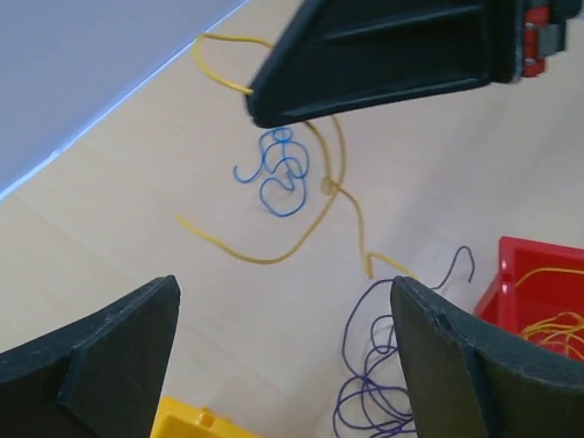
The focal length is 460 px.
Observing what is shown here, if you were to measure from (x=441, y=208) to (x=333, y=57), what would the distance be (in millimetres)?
319

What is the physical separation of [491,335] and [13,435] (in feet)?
0.281

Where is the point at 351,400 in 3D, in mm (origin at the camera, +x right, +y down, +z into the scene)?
(46, 139, 343)

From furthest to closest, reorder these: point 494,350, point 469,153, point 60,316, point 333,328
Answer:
point 469,153
point 60,316
point 333,328
point 494,350

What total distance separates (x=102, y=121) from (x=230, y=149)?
0.543 ft

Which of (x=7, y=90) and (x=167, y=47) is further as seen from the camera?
(x=167, y=47)

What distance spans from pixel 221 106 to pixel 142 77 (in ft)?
0.386

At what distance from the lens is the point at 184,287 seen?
410 millimetres

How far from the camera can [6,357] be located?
0.274 feet

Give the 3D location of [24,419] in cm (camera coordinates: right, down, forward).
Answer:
(-4.1, 3.0, 6.8)

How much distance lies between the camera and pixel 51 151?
1.698 feet

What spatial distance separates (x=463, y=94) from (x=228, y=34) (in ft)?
1.041

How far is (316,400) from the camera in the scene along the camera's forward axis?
1.133 feet

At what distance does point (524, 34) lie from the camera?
5.36 inches

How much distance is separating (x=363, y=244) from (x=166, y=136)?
259mm

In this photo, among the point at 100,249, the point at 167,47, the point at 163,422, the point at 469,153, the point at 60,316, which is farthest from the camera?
the point at 167,47

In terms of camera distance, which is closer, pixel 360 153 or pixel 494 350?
pixel 494 350

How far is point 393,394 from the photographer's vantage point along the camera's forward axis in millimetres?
343

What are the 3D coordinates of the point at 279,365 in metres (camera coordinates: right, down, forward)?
(-0.010, 0.118, 0.363)

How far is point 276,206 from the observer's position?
0.453m

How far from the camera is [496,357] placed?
7.8cm

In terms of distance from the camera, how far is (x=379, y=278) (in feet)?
1.313

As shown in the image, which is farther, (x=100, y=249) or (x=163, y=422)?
(x=100, y=249)
